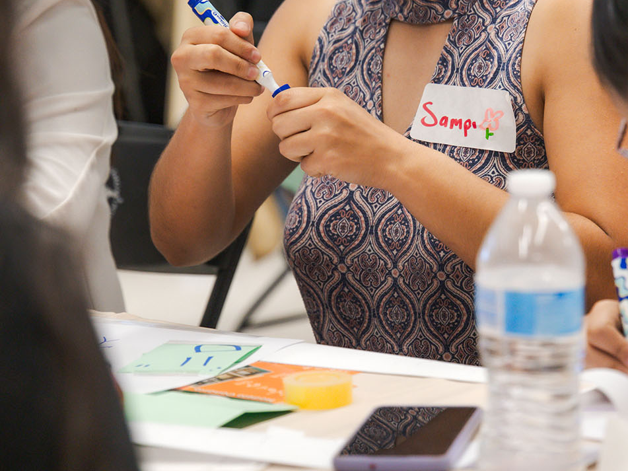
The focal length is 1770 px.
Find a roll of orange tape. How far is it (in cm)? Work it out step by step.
Pixel: (317, 389)
Endpoints: (282, 390), (352, 388)
Size in the image = sqrt((352 - 282)^2 + (390 - 388)^2) = 70 px
Actual size: about 4.8 cm
Distance = focal length * actual size / size in the image = 1770 * 4.8 / 70 = 121.4 cm
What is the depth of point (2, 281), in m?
0.891
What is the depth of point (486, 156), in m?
1.499
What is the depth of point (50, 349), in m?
0.895
